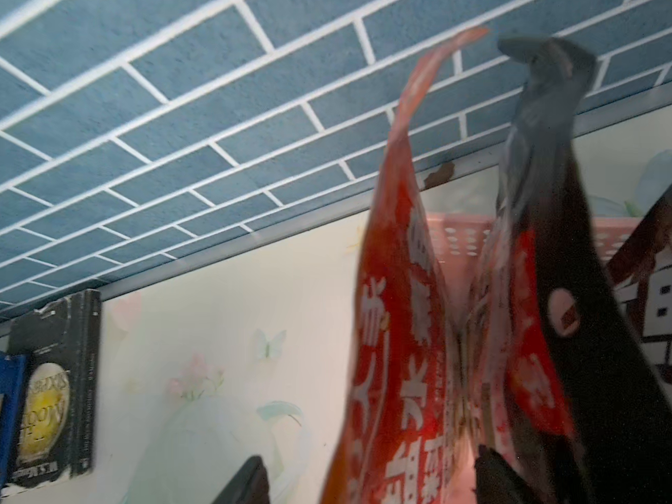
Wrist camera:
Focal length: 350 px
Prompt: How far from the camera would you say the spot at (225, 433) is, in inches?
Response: Approx. 14.5 inches

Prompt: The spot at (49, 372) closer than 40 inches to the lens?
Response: Yes

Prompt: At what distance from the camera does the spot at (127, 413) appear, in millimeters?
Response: Approx. 429 millimeters

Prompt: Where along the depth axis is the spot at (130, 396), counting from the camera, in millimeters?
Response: Approx. 435 millimeters

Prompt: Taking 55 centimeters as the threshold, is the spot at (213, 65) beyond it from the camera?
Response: No

